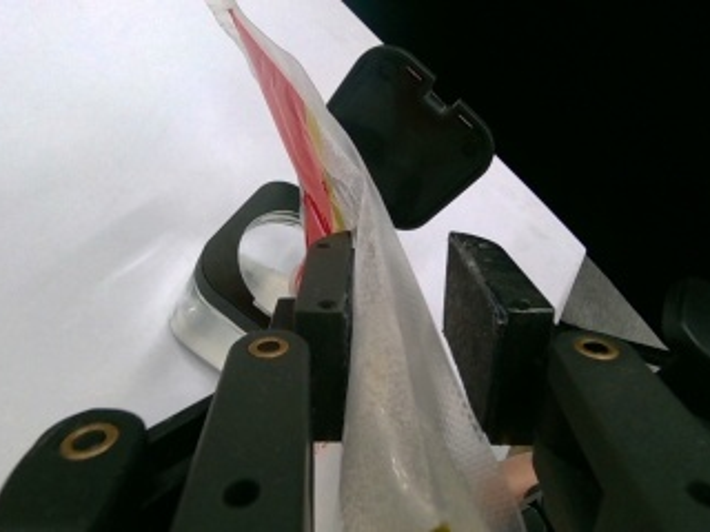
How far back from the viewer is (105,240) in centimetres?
26.6

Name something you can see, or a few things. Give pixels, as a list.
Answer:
- bag (382, 366)

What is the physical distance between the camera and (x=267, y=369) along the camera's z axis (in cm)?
6.9

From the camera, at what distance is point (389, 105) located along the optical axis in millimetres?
207

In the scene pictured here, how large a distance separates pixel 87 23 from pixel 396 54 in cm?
23.9

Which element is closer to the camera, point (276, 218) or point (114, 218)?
point (276, 218)

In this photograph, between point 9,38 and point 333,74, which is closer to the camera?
point 9,38

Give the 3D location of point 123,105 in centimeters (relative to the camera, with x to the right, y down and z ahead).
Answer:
(-14.8, -10.2, 30.4)

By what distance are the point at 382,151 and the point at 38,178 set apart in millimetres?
191

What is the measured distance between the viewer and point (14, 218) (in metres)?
0.248

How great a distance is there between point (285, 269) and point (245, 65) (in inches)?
6.64

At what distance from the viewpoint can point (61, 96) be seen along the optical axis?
0.939ft

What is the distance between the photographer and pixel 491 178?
0.456 meters

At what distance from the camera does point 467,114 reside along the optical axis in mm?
199

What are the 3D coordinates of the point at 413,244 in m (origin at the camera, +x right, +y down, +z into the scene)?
(0.045, -0.016, 0.375)

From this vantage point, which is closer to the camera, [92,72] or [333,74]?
[92,72]

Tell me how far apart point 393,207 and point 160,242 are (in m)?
0.140

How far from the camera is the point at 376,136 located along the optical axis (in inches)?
8.53
